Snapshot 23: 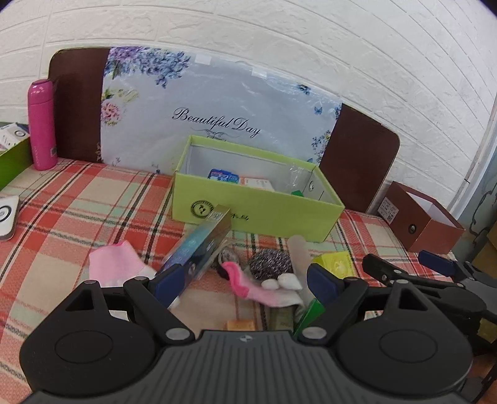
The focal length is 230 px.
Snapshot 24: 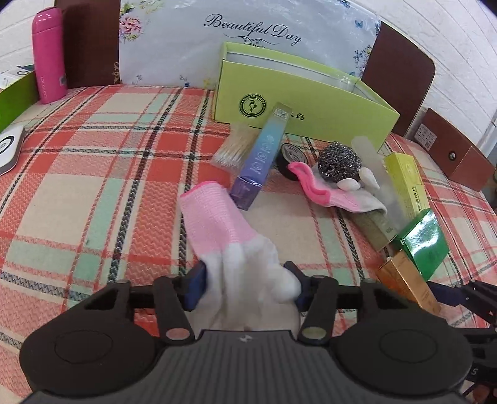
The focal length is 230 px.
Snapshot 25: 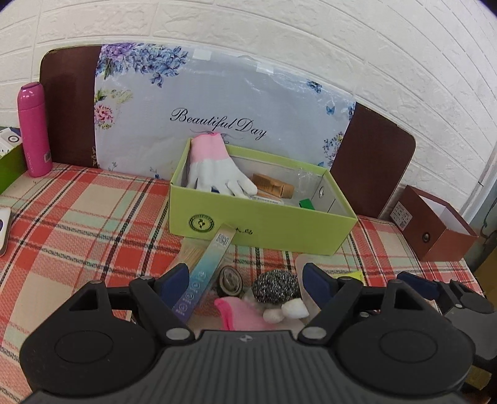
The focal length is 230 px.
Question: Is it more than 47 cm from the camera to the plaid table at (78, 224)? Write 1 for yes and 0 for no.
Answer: 0

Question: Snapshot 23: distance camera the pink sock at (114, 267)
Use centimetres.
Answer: 25 cm

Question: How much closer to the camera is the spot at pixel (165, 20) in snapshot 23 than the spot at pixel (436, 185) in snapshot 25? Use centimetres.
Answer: 23 cm

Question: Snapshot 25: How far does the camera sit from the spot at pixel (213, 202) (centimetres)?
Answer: 29 cm

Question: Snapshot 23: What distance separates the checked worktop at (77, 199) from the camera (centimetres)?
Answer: 32 cm

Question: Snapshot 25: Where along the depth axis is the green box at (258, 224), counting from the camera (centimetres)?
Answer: 32 cm

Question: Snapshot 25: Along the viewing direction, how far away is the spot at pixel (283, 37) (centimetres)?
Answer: 32 cm

